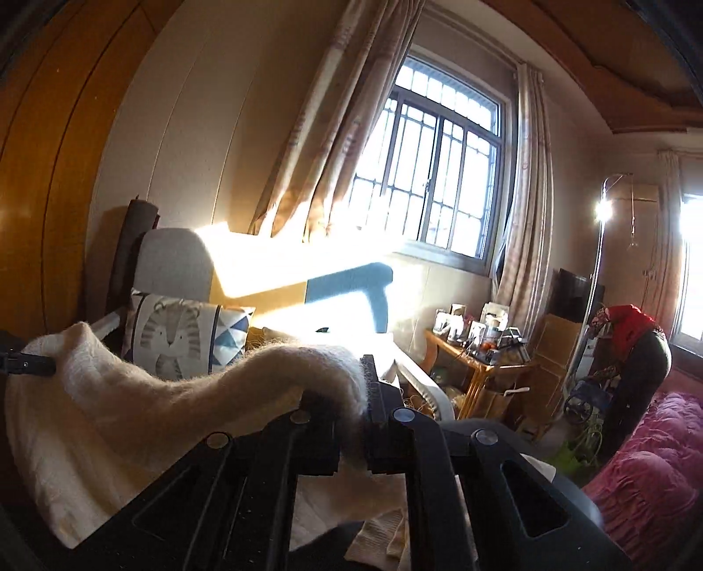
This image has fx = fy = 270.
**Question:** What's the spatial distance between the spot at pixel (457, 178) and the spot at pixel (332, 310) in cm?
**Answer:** 121.8

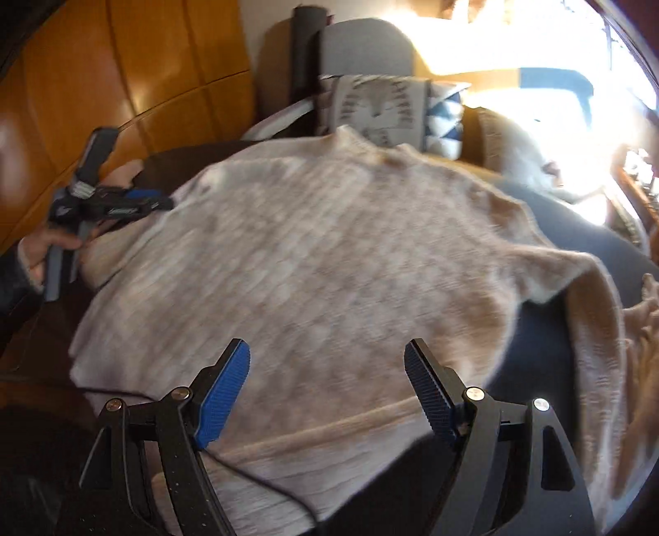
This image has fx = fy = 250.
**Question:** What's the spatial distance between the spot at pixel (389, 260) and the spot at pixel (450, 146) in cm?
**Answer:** 65.7

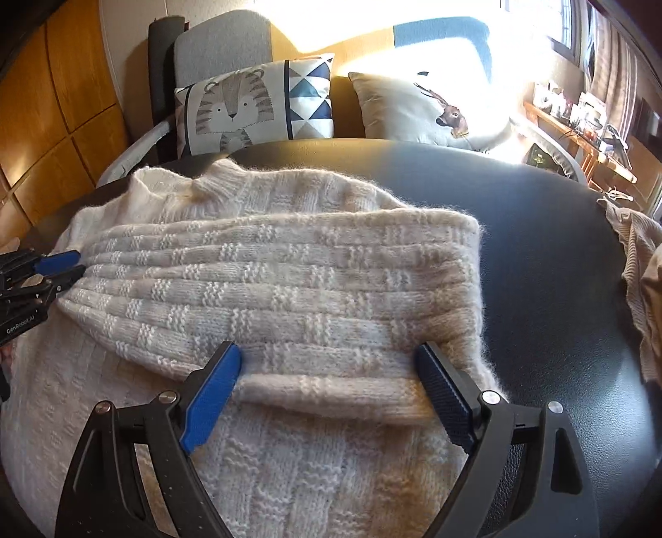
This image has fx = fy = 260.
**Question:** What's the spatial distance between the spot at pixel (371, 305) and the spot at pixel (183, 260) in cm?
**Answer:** 12.0

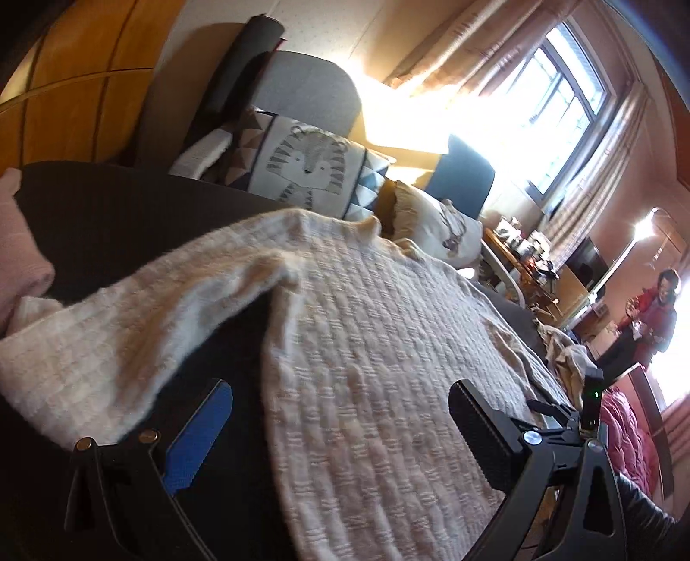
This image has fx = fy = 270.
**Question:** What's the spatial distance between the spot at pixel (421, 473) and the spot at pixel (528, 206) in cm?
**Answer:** 195.9

